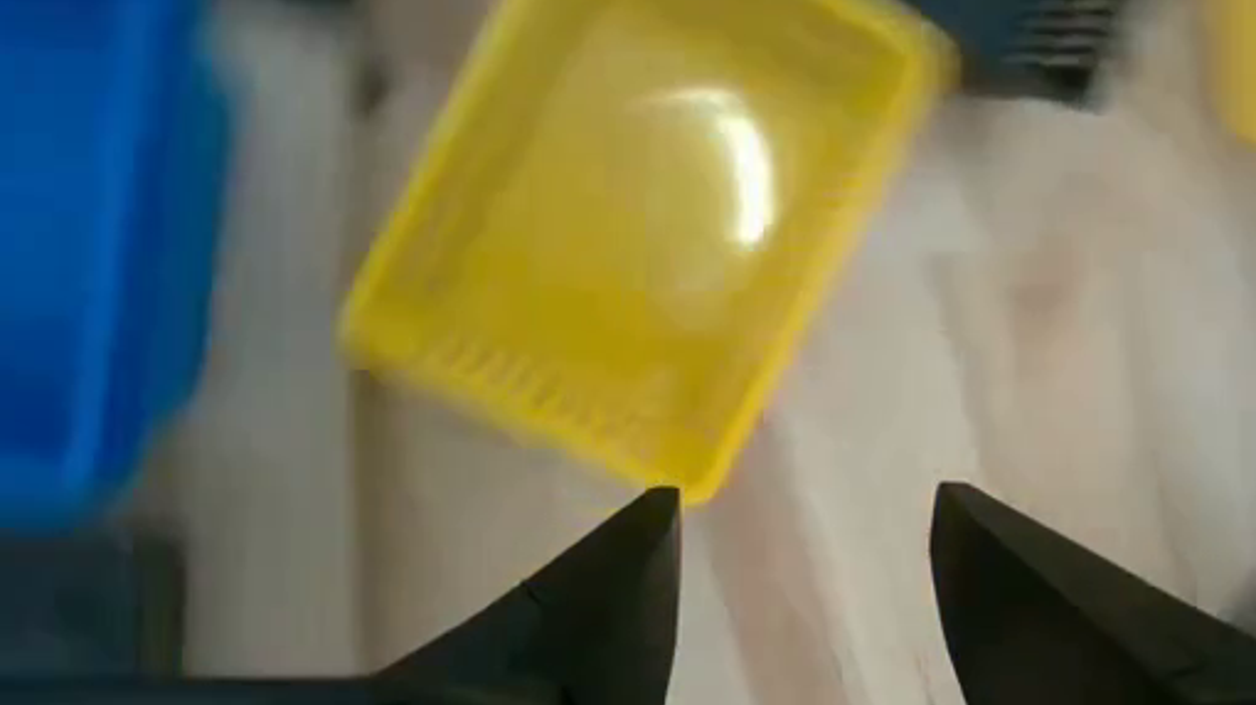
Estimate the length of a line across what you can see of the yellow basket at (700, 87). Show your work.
Actual size: about 11.5 cm
Edge pixels: (459, 89), (832, 280)
Size in pixels = sqrt((832 - 459)^2 + (280 - 89)^2) = 419 px
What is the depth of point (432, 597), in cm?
27.4
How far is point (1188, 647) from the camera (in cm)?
6.3
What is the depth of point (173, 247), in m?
0.175
